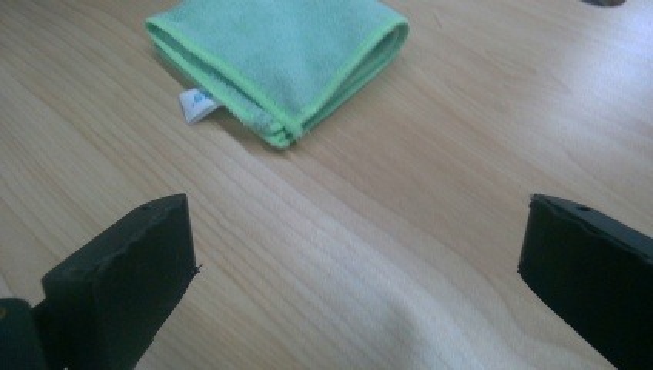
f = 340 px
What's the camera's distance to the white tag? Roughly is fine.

about 8 inches

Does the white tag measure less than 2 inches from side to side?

yes

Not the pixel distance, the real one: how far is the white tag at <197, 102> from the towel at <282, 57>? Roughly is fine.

about 2 inches

